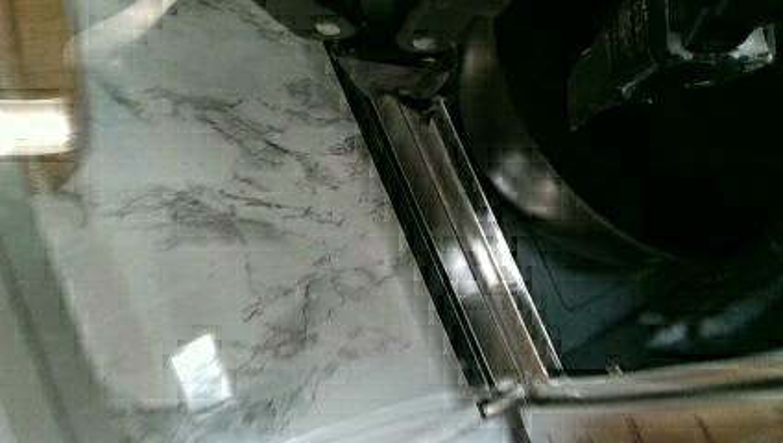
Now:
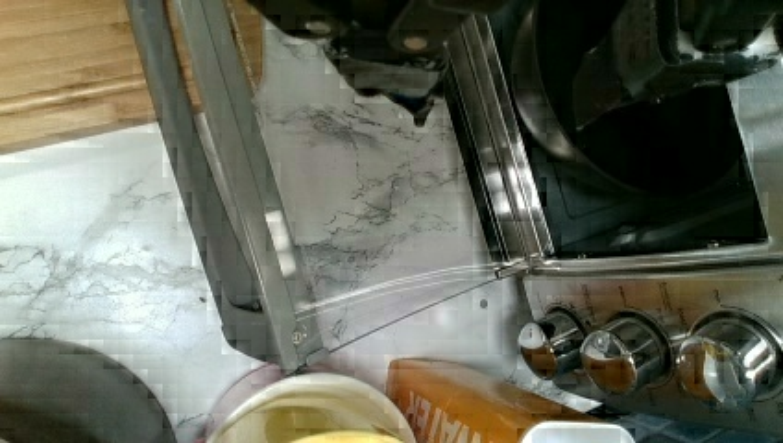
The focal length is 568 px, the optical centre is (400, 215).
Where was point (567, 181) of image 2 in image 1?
[554, 256]
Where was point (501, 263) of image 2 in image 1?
[484, 389]
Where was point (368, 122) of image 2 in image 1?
[261, 204]
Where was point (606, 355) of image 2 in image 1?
out of view
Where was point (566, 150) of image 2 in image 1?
[554, 206]
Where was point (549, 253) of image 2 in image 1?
[555, 369]
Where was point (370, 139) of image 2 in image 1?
[266, 228]
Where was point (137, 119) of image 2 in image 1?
out of view
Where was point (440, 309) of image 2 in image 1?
out of view
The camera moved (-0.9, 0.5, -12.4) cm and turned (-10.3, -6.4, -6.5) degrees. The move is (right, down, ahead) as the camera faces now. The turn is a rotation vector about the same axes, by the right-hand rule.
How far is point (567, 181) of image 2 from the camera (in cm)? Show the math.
Same point in image 1: (554, 256)
Lens distortion: small
With the camera's turn undone = (554, 256) rotated by (10.3, 6.4, 6.5) degrees = (625, 175)
Shift in x = 625 - 567 = 58 px
Pixels from centre = 625 - 400 = 225 px
Depth = (focal length * move right - pixels from centre * move ahead) / shift = (568 * (-0.9) - 225 * (-12.4)) / 58 = (-511.2 - (-2790)) / 58 = 2278.8 / 58 = 39.3 cm
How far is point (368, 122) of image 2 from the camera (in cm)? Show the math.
Same point in image 1: (261, 204)
Lens distortion: small
With the camera's turn undone = (261, 204) rotated by (10.3, 6.4, 6.5) degrees = (332, 90)
Shift in x = 332 - 368 = -36 px
Pixels from centre = 332 - 400 = -68 px
Depth = (focal length * move right - pixels from centre * move ahead) / shift = (568 * (-0.9) - (-68) * (-12.4)) / (-36) = (-511.2 - 843.2) / (-36) = -1354.4 / (-36) = 37.6 cm
